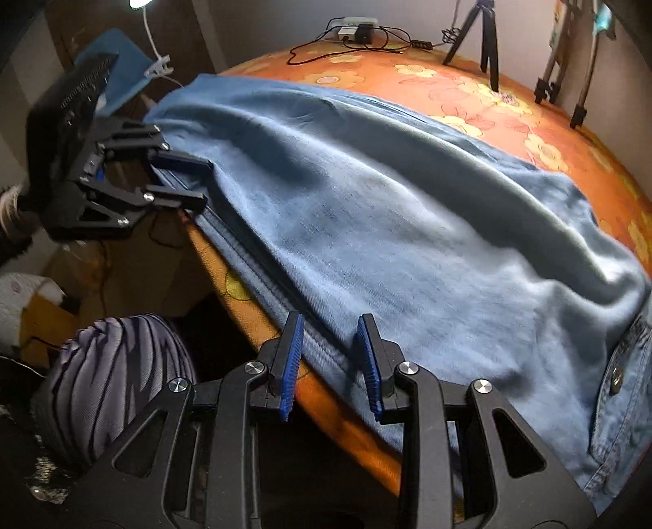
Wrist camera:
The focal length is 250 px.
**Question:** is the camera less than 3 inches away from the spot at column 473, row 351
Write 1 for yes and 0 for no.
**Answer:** 0

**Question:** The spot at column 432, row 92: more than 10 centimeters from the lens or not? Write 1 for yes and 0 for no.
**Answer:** 1

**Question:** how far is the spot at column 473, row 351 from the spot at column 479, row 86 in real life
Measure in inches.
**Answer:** My estimate is 14.3 inches.

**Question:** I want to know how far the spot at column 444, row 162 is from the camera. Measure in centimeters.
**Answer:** Its depth is about 14.8 centimeters.

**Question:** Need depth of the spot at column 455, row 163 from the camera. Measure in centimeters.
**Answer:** 14.4 centimeters.

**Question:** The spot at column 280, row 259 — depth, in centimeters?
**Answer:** Roughly 14.5 centimeters.

